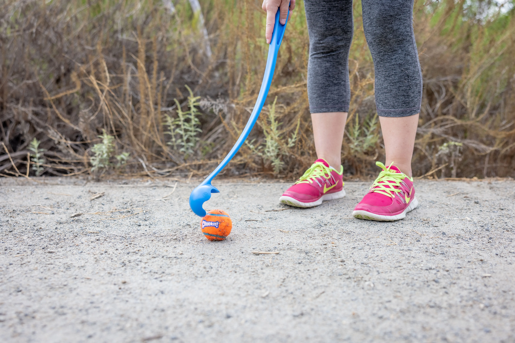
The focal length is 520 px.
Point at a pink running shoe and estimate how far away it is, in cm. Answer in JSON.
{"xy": [388, 196], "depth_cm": 122.6}
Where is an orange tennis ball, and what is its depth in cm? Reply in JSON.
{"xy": [216, 225], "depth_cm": 109.6}
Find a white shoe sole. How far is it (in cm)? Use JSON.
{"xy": [384, 217], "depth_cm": 120.5}
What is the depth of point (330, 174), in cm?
139.1
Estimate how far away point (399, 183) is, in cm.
125.0
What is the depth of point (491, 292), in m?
0.90
